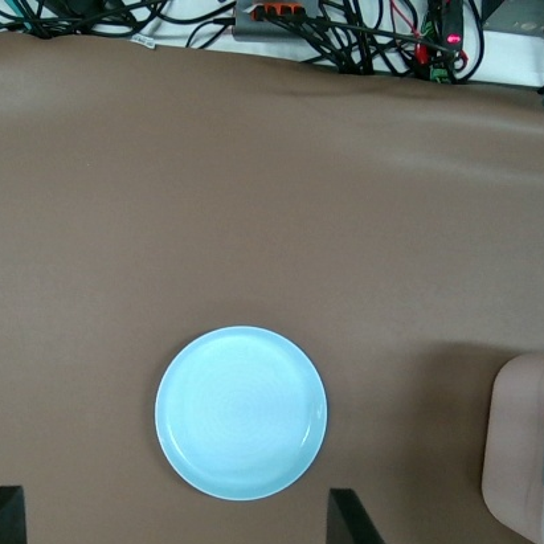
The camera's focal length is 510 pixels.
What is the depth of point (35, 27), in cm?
57.5
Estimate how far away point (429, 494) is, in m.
0.579
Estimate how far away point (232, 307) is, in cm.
57.5
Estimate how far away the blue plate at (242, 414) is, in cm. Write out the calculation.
Actual size ≈ 18.8 cm
Edges: (241, 326), (241, 500)
Size in the image = 500 - 326 = 174 px
Distance from the camera = focal length × actual size / size in the image = 510 × 18.8 / 174 = 55.1 cm
